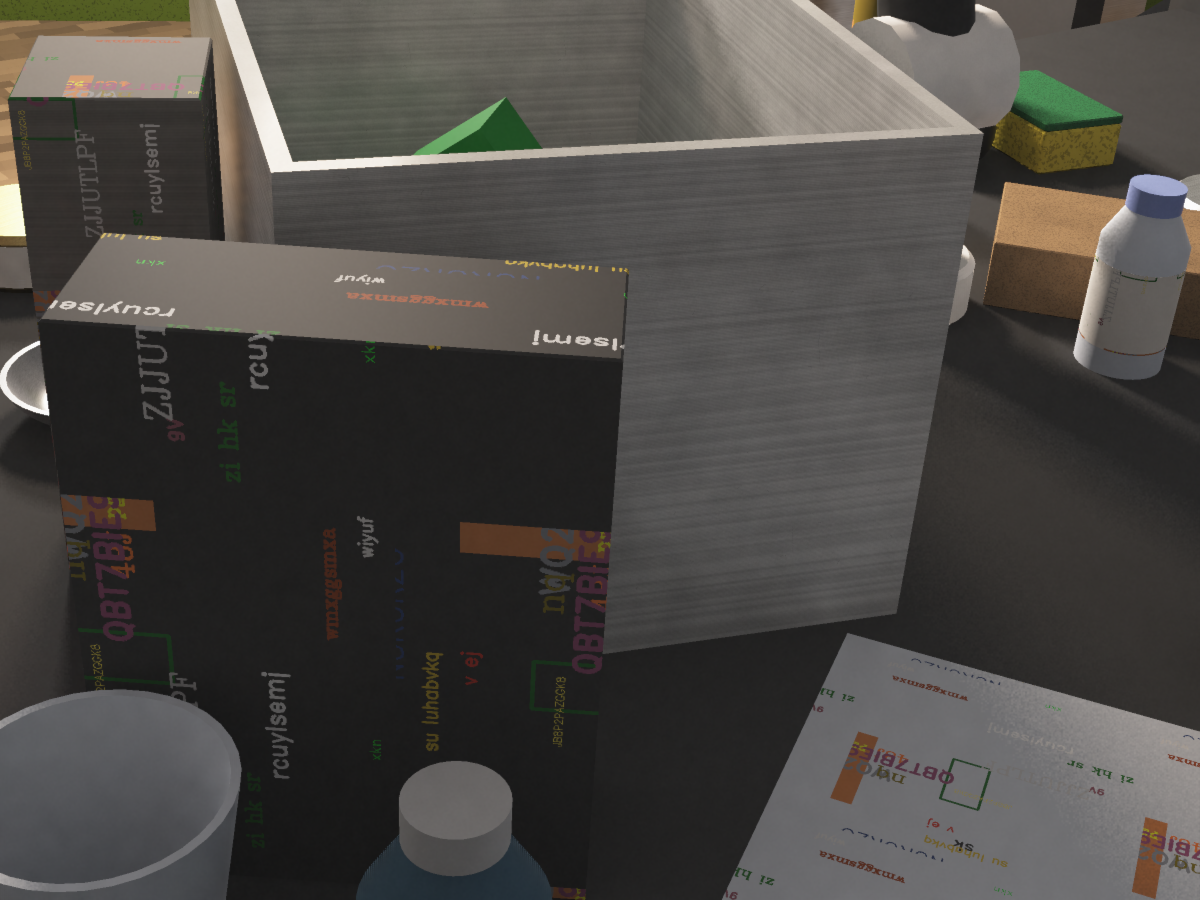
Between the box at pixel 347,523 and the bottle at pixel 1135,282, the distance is 55.4 centimeters.
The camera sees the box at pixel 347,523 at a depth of 50.1 centimeters.
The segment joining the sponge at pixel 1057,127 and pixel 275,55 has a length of 56.7 centimeters.
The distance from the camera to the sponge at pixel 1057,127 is 117.9 centimeters.
